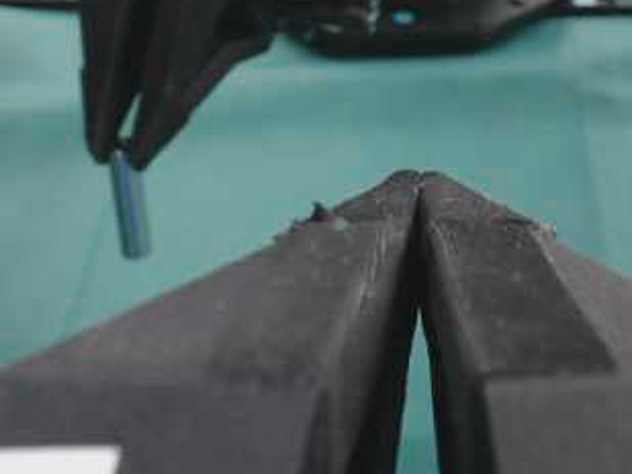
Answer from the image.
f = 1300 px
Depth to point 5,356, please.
20.1 inches
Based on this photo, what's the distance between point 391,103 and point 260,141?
2.8 inches
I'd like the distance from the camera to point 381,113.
25.1 inches
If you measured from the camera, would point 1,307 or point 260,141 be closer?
Point 1,307
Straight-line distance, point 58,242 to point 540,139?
8.9 inches
